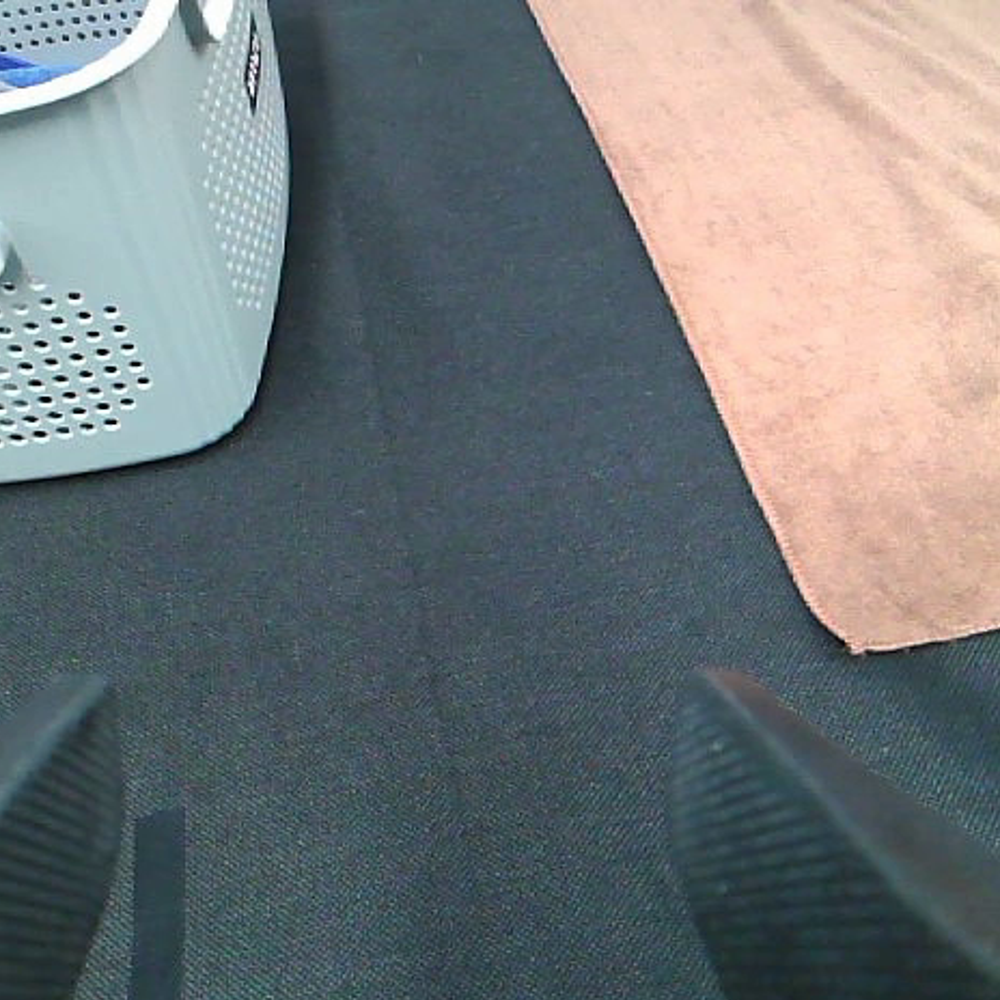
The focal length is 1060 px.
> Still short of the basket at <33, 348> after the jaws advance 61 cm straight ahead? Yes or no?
No
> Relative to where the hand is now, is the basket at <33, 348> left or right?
Left
